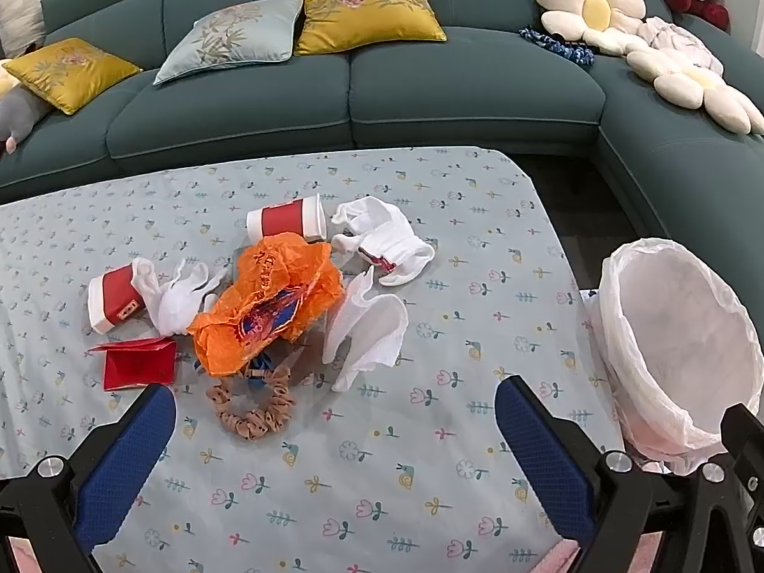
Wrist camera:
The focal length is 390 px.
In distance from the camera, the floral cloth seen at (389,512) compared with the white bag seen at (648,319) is closer.
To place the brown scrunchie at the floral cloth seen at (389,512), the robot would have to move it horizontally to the right in the image.
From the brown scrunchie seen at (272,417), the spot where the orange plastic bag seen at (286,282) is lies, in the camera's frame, 9 mm to the right, 112 mm up and 43 mm forward.
